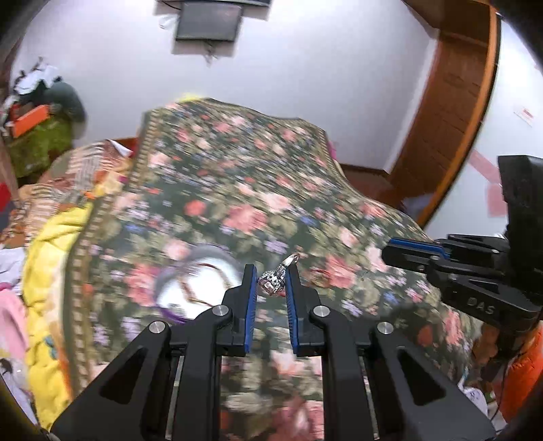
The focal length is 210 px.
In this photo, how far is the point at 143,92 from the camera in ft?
3.405

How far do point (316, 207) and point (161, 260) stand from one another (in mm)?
264

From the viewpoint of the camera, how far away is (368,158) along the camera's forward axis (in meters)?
2.050

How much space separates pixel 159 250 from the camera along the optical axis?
24.6 cm

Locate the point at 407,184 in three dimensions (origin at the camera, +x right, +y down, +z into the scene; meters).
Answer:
(1.398, -0.355, 1.823)

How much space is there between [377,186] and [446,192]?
1.018m

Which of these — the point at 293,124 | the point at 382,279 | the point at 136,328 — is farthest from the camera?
the point at 293,124

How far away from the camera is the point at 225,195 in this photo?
0.319 metres

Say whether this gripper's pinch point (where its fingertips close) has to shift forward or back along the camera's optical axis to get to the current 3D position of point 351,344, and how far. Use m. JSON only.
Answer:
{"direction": "back", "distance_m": 0.072}

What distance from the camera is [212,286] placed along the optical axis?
0.666 ft

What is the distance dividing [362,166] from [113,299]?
2351 millimetres

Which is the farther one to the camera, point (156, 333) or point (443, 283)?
point (443, 283)

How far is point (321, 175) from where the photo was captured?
0.724 meters

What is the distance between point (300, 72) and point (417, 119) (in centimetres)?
132.4

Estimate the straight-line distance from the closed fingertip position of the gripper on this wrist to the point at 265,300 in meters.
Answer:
0.122

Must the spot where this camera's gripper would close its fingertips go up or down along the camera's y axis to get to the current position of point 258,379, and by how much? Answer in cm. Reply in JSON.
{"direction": "down", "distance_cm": 11.7}

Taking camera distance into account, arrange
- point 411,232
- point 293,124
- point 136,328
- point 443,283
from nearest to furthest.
point 443,283
point 136,328
point 411,232
point 293,124

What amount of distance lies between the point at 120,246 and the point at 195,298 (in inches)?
5.37

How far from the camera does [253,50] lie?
1075mm

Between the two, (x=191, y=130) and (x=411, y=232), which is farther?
(x=191, y=130)

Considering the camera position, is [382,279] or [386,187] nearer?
[382,279]

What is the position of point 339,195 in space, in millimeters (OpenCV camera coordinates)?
(203, -70, 611)

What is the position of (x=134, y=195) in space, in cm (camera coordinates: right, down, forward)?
(-22.7, -3.8, 28.8)

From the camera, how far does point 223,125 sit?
0.690 meters

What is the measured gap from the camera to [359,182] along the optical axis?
193.8 centimetres

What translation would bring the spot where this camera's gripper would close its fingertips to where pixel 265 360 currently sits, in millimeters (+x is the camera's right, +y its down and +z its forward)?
(-7, 106, 42)

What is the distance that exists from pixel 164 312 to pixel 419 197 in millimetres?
1961
